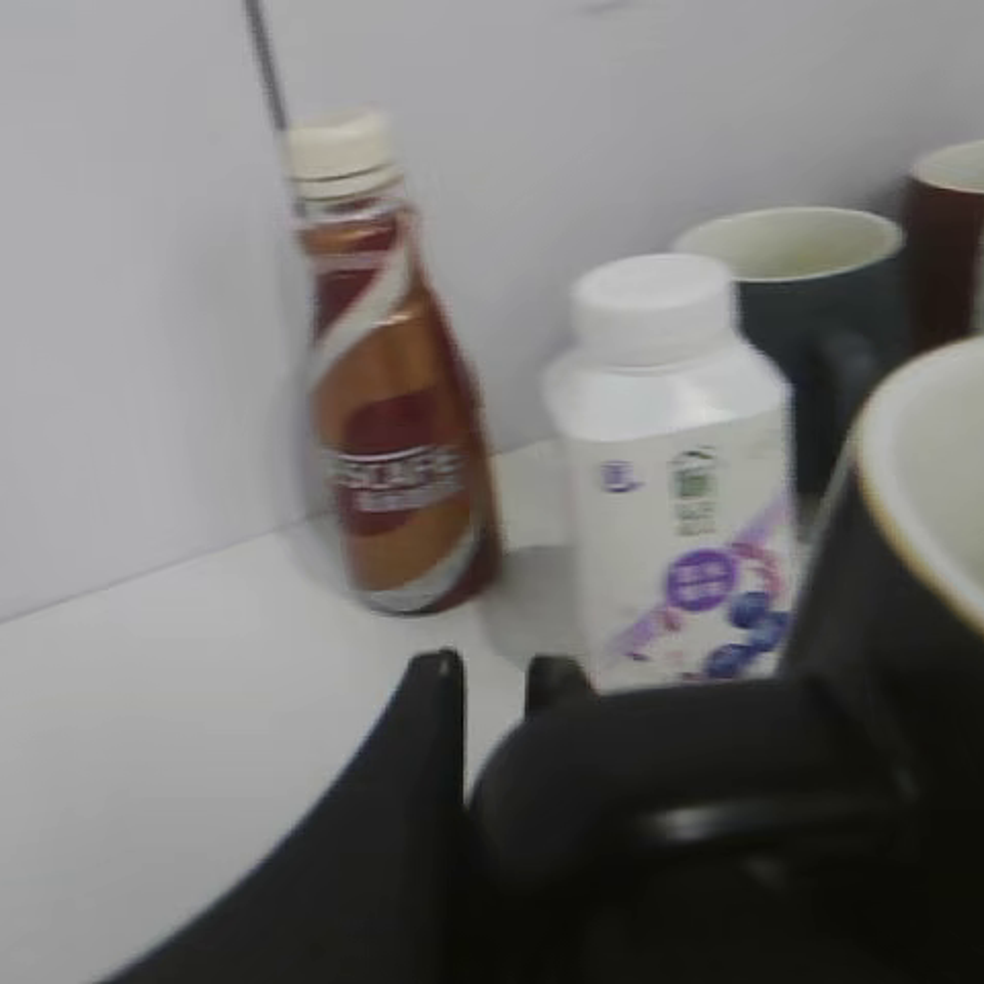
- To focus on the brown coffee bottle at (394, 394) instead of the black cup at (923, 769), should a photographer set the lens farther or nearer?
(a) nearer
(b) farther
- b
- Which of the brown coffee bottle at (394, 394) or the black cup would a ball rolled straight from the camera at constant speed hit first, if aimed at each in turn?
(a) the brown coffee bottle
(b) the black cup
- b
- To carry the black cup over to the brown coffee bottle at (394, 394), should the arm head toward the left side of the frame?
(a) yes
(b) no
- a
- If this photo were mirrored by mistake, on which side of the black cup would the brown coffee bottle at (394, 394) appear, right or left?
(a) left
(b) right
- b
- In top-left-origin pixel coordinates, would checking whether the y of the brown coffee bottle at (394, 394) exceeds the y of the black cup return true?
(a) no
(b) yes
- a
